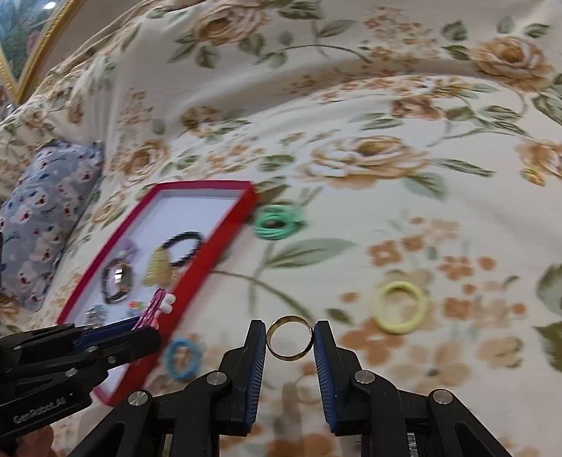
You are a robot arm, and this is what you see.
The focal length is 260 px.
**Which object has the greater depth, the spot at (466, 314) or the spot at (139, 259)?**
the spot at (139, 259)

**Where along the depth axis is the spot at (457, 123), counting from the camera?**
287 millimetres

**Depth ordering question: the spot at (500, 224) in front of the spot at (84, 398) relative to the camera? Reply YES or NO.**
NO

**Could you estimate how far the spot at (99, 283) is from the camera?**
325 millimetres

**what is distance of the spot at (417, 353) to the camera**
133 millimetres

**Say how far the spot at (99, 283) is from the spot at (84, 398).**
304 millimetres

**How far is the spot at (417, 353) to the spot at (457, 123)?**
319 millimetres

